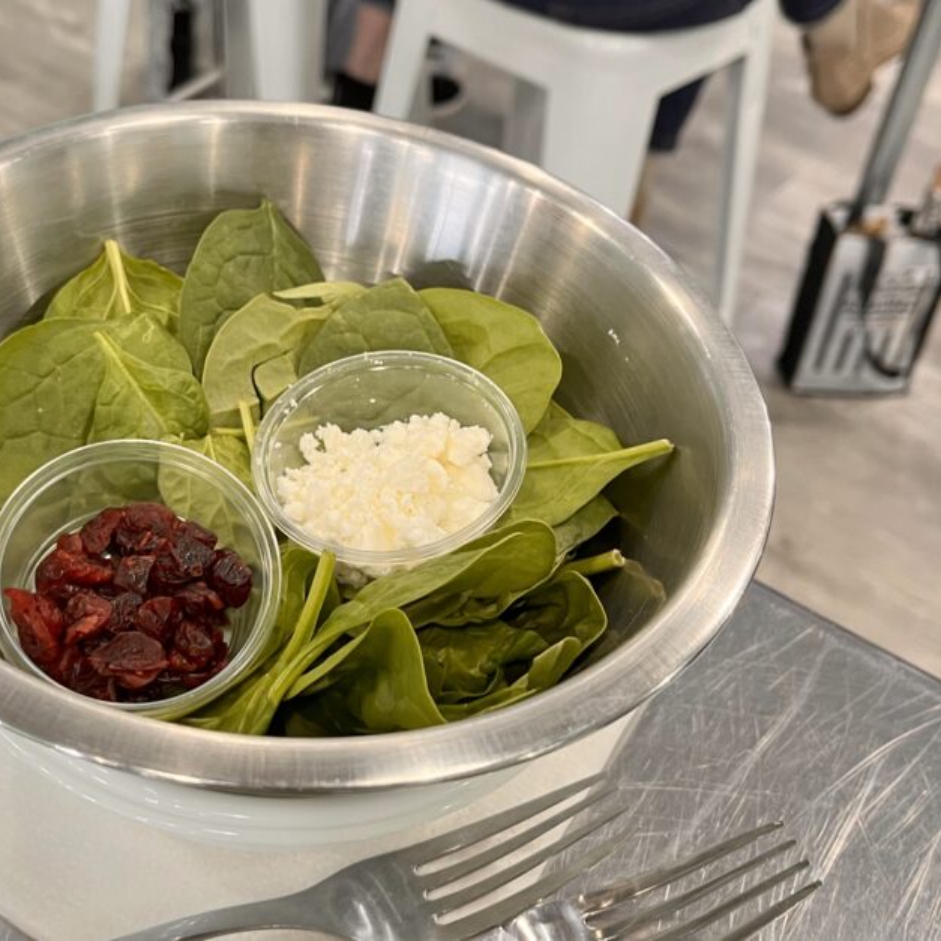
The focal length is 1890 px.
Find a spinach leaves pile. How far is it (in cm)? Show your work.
Position in the image: (216, 410)
Edges: (15, 332), (605, 617)
Size in the image = sqrt((605 - 15)^2 + (617 - 332)^2) = 655 px
True size: about 16.1 cm
Distance from the camera = focal length * true size / size in the image = 1890 * 16.1 / 655 = 46.5 cm
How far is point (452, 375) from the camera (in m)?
0.480
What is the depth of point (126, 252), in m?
0.505
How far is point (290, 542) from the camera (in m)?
0.463
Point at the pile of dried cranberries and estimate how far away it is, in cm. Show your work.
Position in the image: (132, 605)
Edges: (21, 638), (249, 571)
Size in the image = sqrt((249 - 21)^2 + (638 - 571)^2) = 238 px
True size: about 5.3 cm
Distance from the camera = focal length * true size / size in the image = 1890 * 5.3 / 238 = 42.1 cm
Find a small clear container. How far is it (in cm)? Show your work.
Position in the image: (117, 488)
Edges: (0, 511), (279, 578)
Size in the image = sqrt((279 - 0)^2 + (578 - 511)^2) = 287 px
True size: about 6.9 cm
Distance from the camera = focal length * true size / size in the image = 1890 * 6.9 / 287 = 45.4 cm
